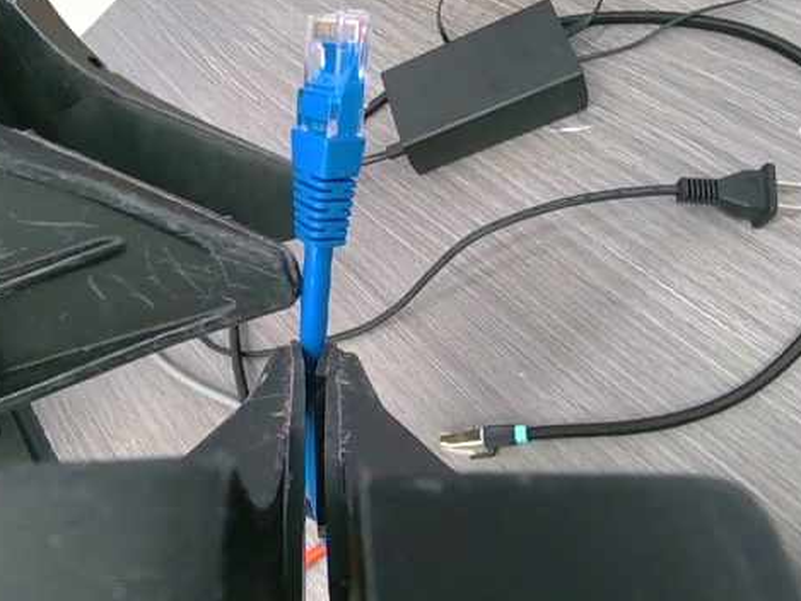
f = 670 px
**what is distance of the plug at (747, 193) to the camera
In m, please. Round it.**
It's roughly 0.31 meters from the lens.

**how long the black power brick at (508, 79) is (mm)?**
102 millimeters, roughly.

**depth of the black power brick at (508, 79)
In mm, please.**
The camera is 365 millimeters from the black power brick at (508, 79).

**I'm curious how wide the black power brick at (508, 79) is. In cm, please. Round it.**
roughly 6 centimeters

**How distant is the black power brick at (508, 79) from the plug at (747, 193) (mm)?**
132 millimeters or so.

